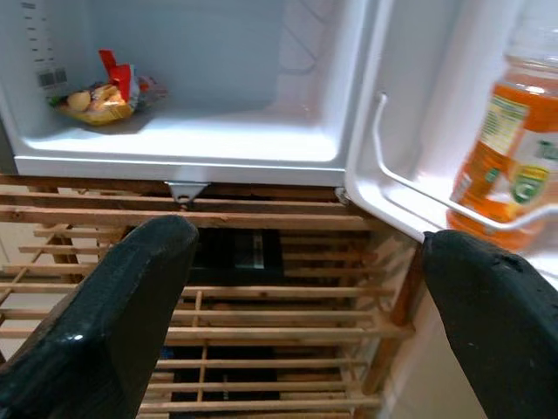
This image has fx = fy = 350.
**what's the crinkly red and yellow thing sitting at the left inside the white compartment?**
a snack bag or food packet

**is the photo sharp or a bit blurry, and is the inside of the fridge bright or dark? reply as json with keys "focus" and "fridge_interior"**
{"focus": "a bit blurry", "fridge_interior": "bright"}

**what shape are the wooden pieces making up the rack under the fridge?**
long, thin slats

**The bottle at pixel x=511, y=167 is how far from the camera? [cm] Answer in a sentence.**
The camera is separated from the bottle at pixel x=511, y=167 by 23.2 cm.

